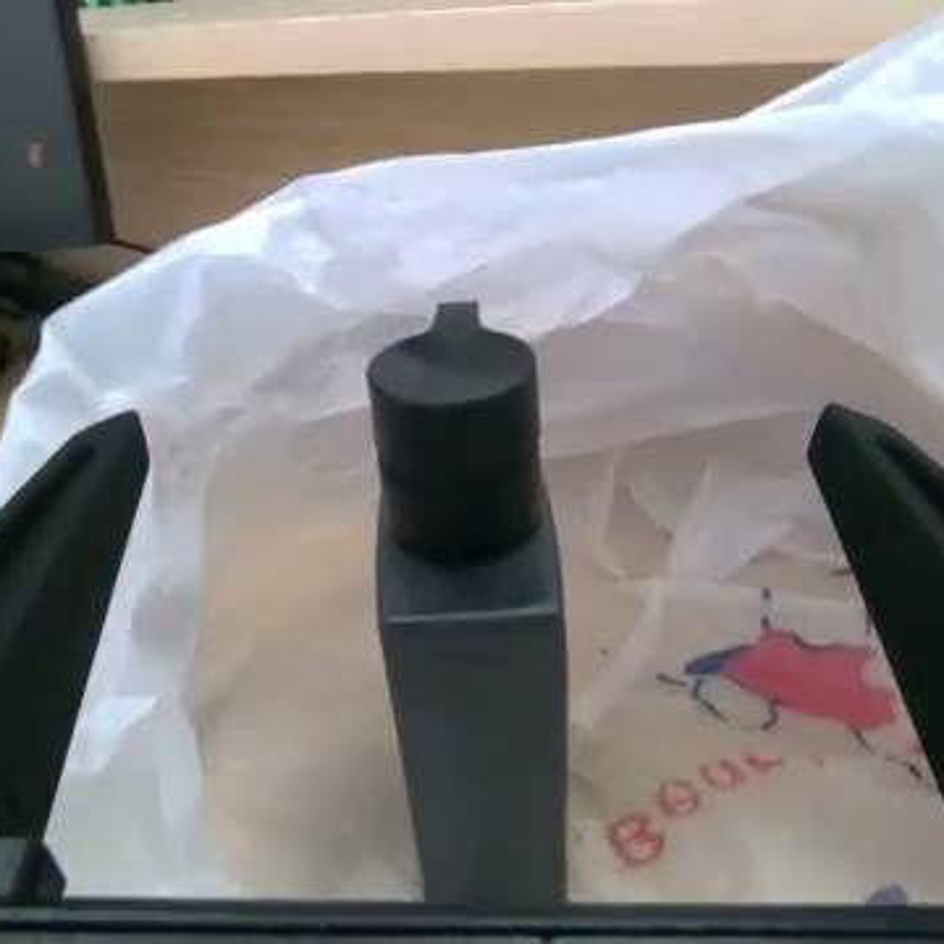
Please estimate the real-world length of the black cap, taking its longest visible dimension. Answer: ~5.1 cm.
Would a 5 cm slot accommodate the black cap widthwise? Answer: Yes.
Estimate the distance between the camera and the black cap. Answer: ~14.8 cm.
What's the distance from my viewpoint to the dark bottle? Answer: ~15.4 cm.
